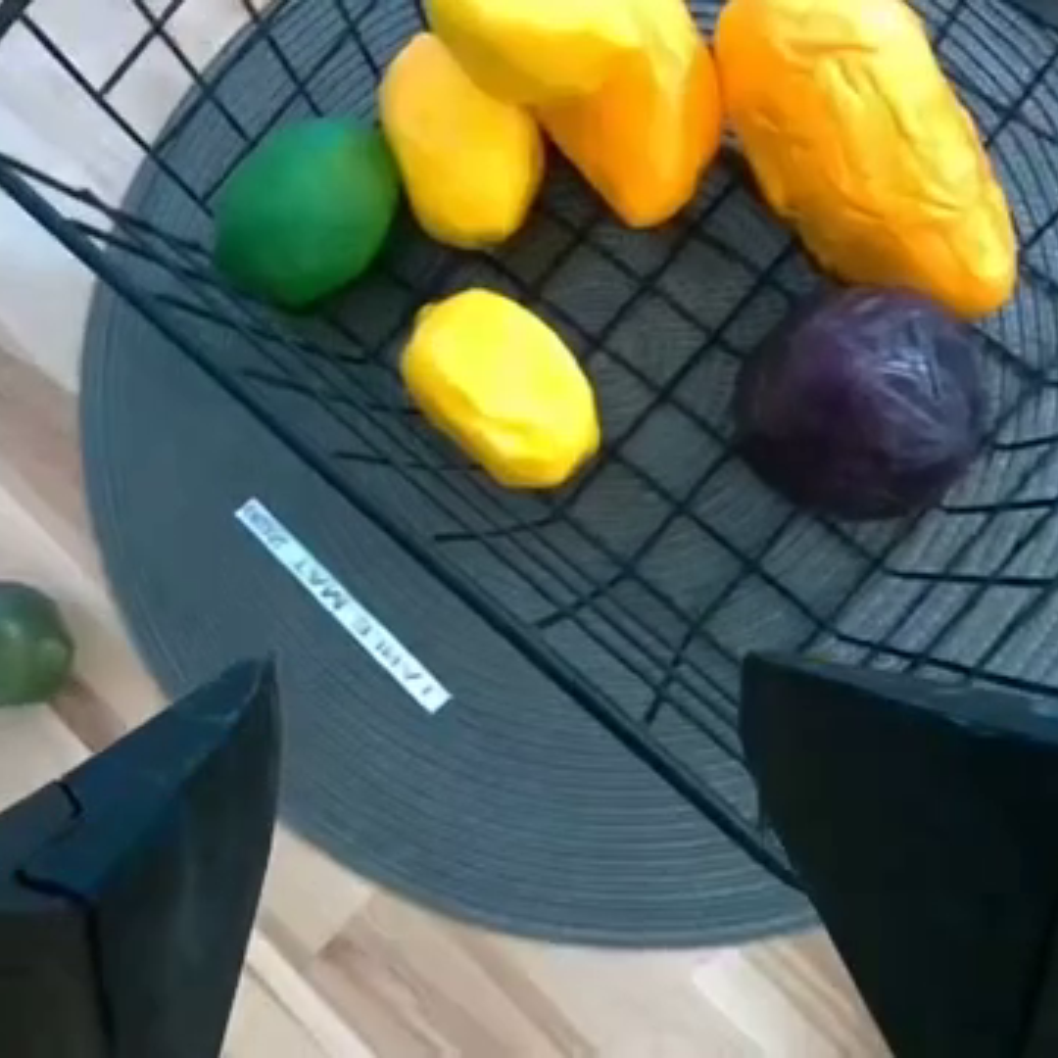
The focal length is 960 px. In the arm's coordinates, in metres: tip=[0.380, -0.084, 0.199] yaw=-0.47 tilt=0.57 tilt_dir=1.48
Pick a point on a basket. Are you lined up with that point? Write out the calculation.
Basket: pixel (703, 633)
Going straight down, the gripper lands at: (607, 690)
Offset right in the image ≈ 0.031 m
Offset up in the image ≈ 0.018 m
Image right, in the arm's axes = (cos(yaw), sin(yaw)) = (cos(-0.47), sin(-0.47)) = (0.892, -0.453)
Image up, in the arm's axes = (-sin(yaw), cos(yaw)) = (0.453, 0.892)
Move = offset right × image right + offset up × image up = 0.031 × (0.892, -0.453) + 0.018 × (0.453, 0.892) = (0.036, 0.002) m
New position = tip + move = (0.380, -0.084) + (0.036, 0.002) = (0.416, -0.082) m
Length of the move = √(0.036² + 0.002²) = 0.036 m
Lined up (within 0.02 m)? 0.036 ≥ 0.02, so no
